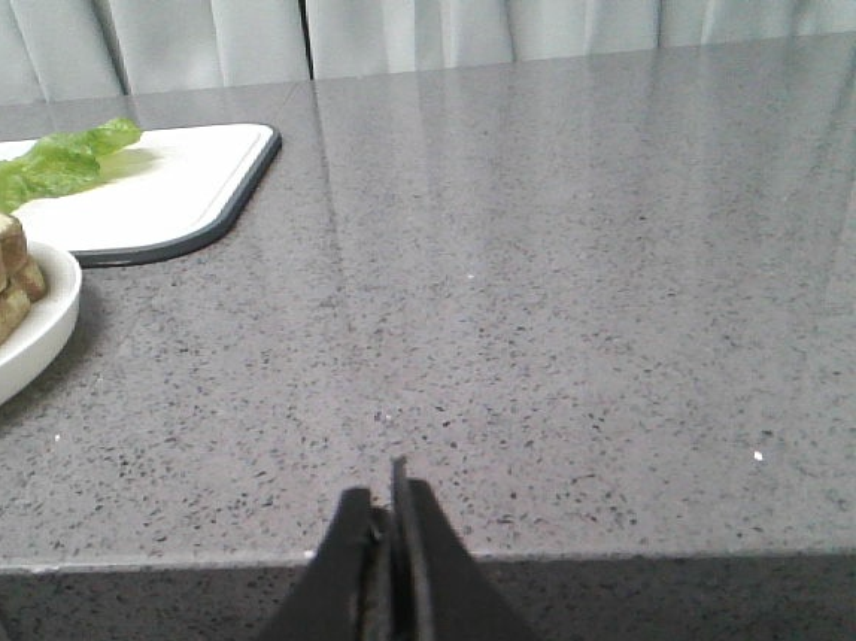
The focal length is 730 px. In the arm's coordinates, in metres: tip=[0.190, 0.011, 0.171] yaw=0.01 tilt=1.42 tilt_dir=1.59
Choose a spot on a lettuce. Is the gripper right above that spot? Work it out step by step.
Lettuce: at (58, 167)
Spot straight below the gripper: below the picture
Error right in the picture ≈ -0.213 m
Error up in the picture ≈ 0.389 m
Picture right, in the arm's axes = (cos(yaw), sin(yaw)) = (cos(0.01), sin(0.01)) = (1.000, 0.010)
Picture up, in the arm's axes = (-sin(yaw), cos(yaw)) = (-0.010, 1.000)
Move = error right × picture right + error up × picture up = -0.213 × (1.000, 0.010) + 0.389 × (-0.010, 1.000) = (-0.217, 0.387) m
Goal = tip + move = (0.190, 0.011) + (-0.217, 0.387) = (-0.027, 0.398) m
Distance to move = √((-0.217)² + 0.387²) = 0.444 m
Lined up (within 0.02 m)? 0.444 ≥ 0.02, so no
